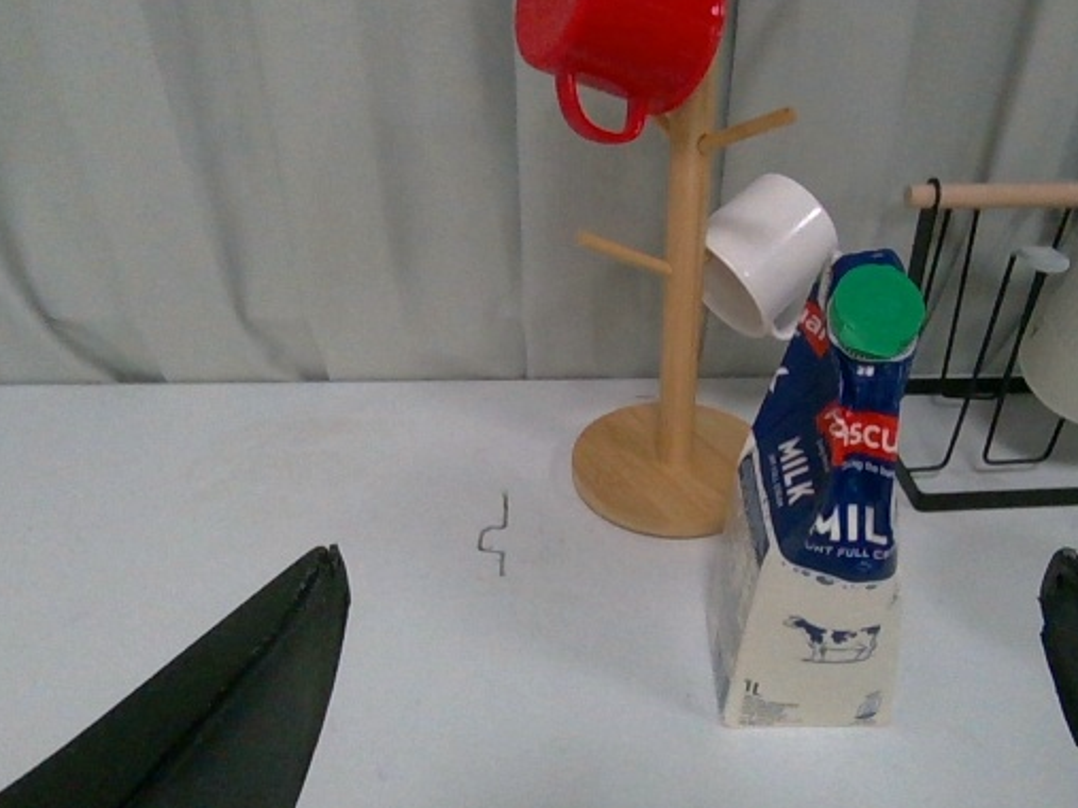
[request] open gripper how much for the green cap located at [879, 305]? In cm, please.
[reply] 2.9 cm
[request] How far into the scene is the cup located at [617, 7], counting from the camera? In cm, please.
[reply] 33.4 cm
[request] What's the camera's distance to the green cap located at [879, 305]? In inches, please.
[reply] 10.8 in
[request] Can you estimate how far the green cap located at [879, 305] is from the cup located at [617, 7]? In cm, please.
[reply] 16.0 cm
